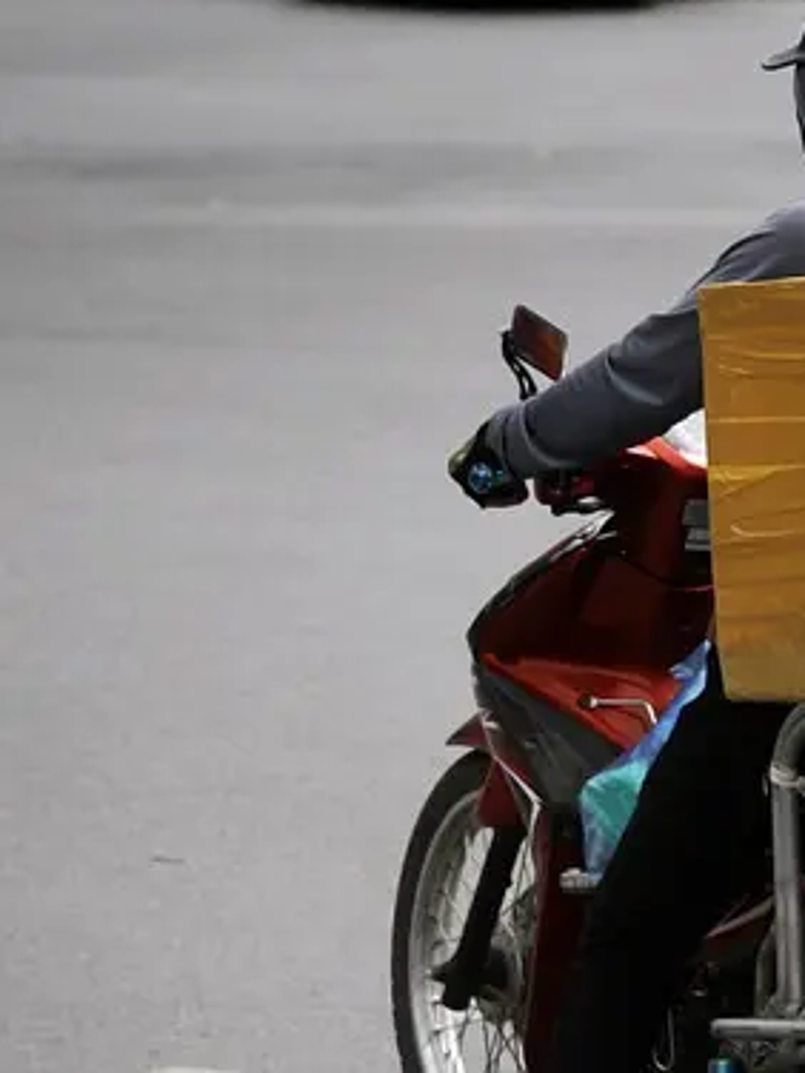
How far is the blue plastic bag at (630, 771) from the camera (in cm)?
987.9
